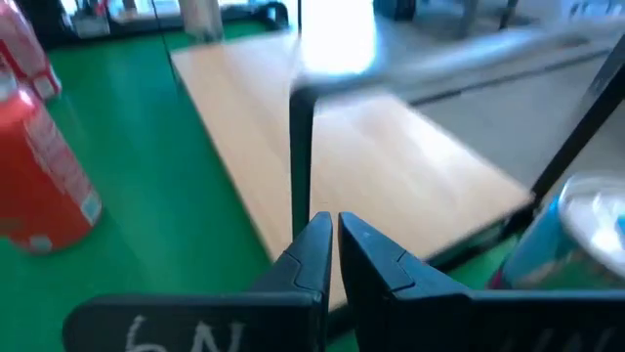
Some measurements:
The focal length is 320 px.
[request] Fingertips to the orange can located at (51, 205), what's the distance?
1) 4.4 inches
2) 1.1 inches
3) 2.2 inches
4) 8.9 inches
[reply] 4
